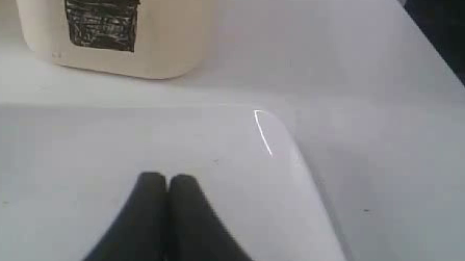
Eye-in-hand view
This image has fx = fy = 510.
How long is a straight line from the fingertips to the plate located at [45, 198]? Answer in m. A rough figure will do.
My estimate: 0.22 m.
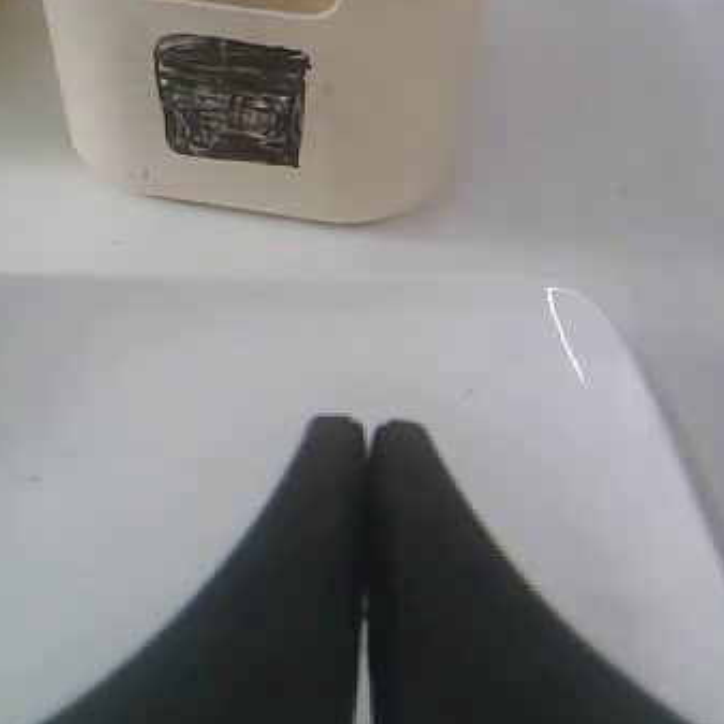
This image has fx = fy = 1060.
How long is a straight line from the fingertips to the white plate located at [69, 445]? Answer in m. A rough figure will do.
My estimate: 0.23 m.
